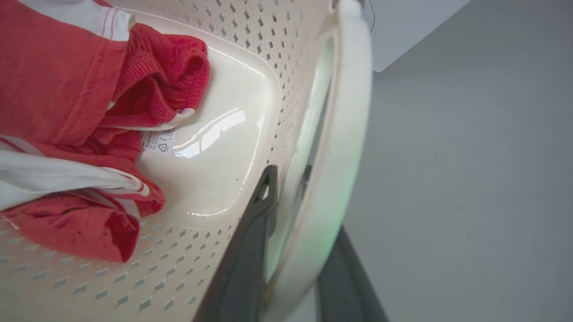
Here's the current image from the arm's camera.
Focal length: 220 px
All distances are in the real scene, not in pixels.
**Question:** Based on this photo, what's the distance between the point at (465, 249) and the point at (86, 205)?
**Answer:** The actual distance between the point at (465, 249) and the point at (86, 205) is close to 513 mm.

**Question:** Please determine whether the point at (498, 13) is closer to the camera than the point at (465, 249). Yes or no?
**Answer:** no

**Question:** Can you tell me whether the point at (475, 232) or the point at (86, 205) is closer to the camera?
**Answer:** From the camera's viewpoint, the closer of the point at (475, 232) and the point at (86, 205) is the point at (86, 205).

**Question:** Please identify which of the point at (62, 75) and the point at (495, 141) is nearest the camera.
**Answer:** Depth-wise, of the point at (62, 75) and the point at (495, 141), the nearer is the point at (62, 75).

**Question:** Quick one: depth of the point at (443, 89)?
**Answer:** The depth at the point at (443, 89) is 391 mm.

